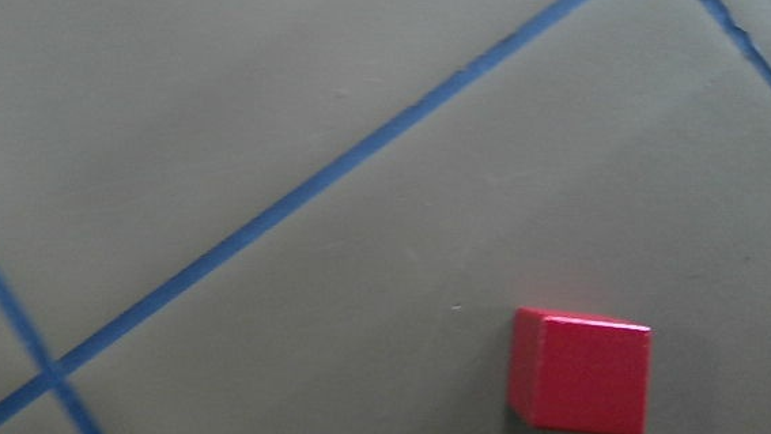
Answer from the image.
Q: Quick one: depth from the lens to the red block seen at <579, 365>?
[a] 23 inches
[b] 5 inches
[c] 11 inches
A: [c]
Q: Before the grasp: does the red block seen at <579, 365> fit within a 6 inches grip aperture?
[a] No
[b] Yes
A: [b]
